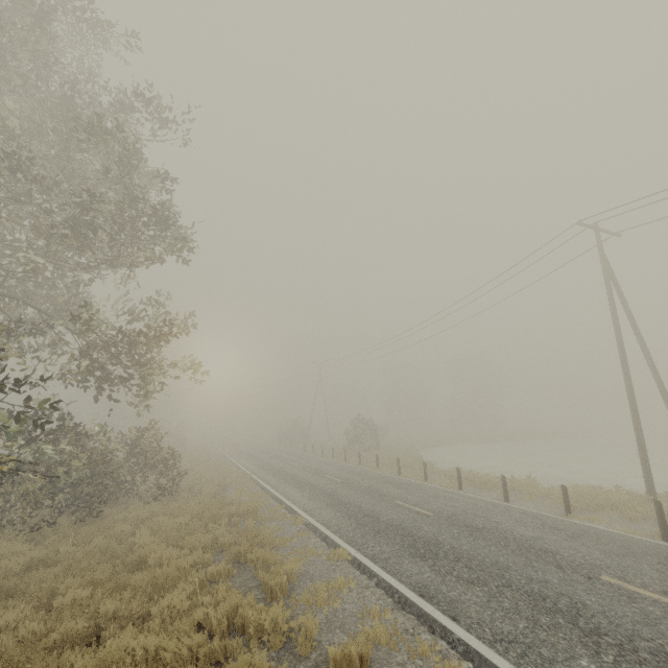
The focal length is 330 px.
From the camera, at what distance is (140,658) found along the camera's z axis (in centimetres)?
501

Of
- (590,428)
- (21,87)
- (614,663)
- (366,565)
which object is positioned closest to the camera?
(614,663)

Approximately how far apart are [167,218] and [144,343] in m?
3.88

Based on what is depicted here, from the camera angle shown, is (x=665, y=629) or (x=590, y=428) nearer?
(x=665, y=629)

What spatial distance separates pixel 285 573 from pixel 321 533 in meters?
2.92

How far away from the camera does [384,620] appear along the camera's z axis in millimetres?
6051

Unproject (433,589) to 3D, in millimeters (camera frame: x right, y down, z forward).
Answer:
(2000, 5122, 6703)

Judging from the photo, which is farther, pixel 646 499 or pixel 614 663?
pixel 646 499

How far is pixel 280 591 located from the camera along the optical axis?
273 inches

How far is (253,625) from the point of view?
5.63m

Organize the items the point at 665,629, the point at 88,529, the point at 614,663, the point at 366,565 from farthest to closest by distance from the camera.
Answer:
the point at 88,529 > the point at 366,565 > the point at 665,629 > the point at 614,663

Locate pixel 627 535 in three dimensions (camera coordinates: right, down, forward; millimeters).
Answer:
(8089, 5560, 9195)

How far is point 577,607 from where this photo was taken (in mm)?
5770

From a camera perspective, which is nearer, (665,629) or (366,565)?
(665,629)

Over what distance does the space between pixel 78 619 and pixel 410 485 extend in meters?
13.6

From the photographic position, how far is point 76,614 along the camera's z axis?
596cm

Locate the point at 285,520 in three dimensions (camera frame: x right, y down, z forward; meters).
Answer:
(-1.78, 6.82, 12.23)

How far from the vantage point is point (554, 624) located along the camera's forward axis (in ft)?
17.7

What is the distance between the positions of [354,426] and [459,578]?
90.5 feet

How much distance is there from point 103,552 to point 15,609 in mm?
2853

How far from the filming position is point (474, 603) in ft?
20.0

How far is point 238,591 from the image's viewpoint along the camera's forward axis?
680 cm
